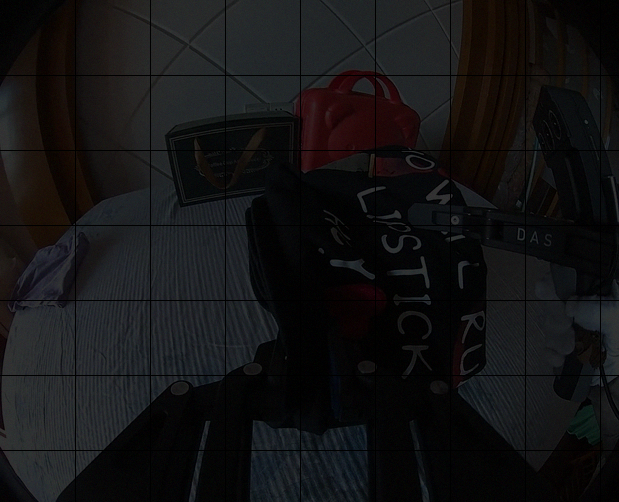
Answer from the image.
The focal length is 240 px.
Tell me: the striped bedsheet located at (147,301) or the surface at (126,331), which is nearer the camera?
the surface at (126,331)
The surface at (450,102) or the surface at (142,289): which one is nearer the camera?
the surface at (142,289)
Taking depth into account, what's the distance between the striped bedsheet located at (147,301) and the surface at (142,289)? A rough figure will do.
2 centimetres
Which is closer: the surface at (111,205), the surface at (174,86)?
the surface at (111,205)
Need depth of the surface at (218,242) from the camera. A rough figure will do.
29 centimetres
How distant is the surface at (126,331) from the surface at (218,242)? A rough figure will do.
16 centimetres
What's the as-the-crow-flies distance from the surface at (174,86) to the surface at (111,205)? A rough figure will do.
47 centimetres
